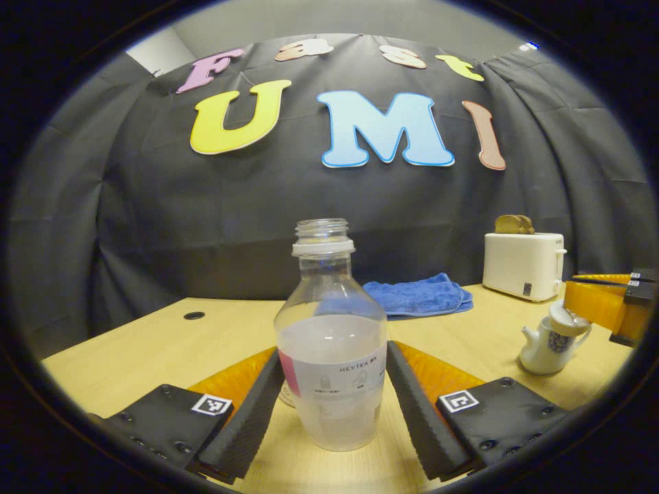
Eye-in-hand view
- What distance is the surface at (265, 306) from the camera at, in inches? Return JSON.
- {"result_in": 21.5}
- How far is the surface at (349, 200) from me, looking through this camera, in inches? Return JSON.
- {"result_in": 21.5}
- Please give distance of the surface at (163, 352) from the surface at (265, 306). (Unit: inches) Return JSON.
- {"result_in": 12.2}
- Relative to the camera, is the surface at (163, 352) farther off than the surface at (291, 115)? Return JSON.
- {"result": false}
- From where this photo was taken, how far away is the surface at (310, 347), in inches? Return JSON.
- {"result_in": 3.8}
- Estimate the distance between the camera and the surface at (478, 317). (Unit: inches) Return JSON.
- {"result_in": 13.7}
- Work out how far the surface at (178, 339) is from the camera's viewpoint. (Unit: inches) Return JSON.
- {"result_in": 12.9}
